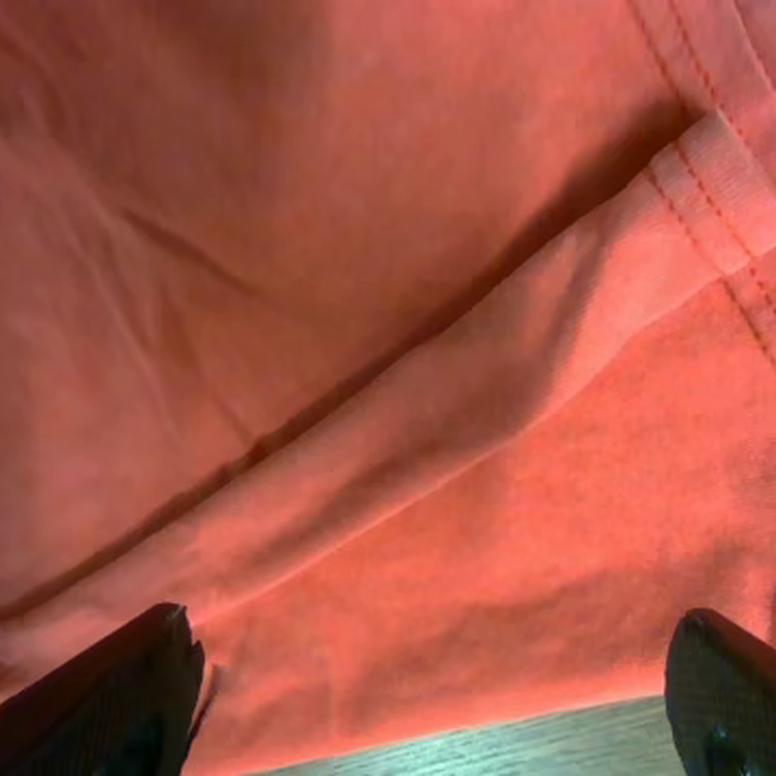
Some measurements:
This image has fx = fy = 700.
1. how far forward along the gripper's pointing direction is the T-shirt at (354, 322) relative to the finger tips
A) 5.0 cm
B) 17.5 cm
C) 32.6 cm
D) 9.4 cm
D
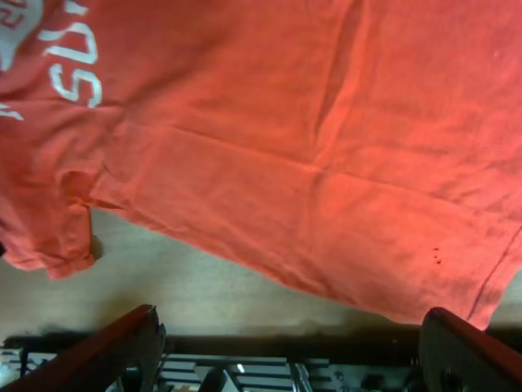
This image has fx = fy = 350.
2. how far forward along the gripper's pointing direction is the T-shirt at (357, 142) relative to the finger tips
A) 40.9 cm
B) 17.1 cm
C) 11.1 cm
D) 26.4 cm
B
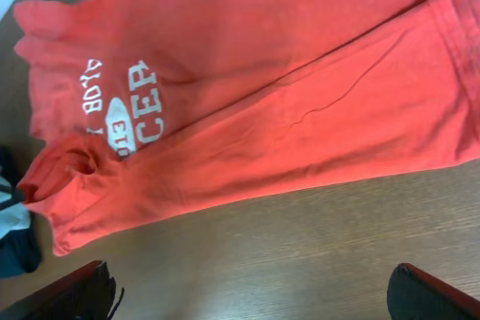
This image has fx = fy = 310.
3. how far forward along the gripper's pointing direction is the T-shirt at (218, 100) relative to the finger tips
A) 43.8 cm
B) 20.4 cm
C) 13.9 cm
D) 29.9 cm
D
